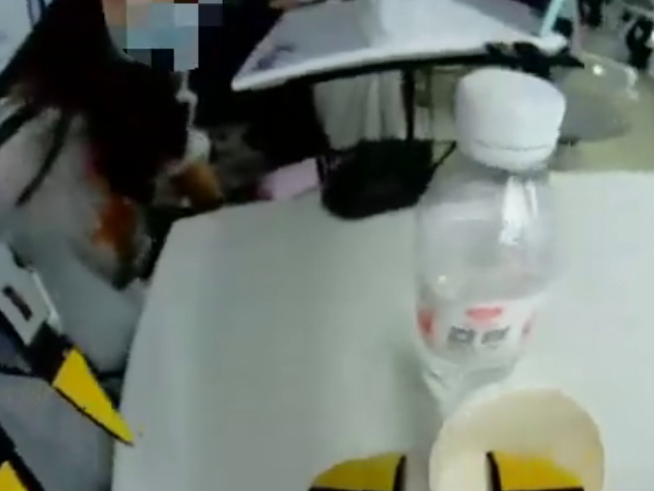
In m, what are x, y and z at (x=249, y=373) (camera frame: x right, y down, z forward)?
(-0.057, 0.085, 0.241)

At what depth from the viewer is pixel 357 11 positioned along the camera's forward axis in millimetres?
371

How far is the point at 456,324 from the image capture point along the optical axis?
0.432 feet

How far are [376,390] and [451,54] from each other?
246 mm

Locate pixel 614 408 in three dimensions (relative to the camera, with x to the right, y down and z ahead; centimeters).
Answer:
(17.2, 10.0, 16.0)

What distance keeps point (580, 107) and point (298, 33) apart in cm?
140.2

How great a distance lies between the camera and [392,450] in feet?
0.60

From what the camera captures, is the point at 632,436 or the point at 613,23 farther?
the point at 613,23

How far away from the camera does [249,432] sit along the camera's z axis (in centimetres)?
21.1

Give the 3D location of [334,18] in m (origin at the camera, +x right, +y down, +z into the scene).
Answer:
(-0.010, -0.254, 0.362)

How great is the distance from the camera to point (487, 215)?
10.4 centimetres

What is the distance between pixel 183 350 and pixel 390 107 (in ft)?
5.21

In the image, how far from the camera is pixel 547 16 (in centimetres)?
21.0

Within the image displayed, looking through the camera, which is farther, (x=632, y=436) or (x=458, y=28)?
(x=458, y=28)

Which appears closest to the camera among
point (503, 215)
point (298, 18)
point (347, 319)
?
point (503, 215)

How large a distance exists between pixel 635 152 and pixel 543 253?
7.324 feet

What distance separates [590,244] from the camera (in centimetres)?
25.6

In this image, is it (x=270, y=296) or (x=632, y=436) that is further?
(x=270, y=296)

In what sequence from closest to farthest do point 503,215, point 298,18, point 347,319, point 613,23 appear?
point 503,215
point 347,319
point 298,18
point 613,23

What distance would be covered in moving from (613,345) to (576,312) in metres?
0.04

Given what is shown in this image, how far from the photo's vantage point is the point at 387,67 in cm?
25.7

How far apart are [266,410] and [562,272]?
240mm

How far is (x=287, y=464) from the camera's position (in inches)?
7.54
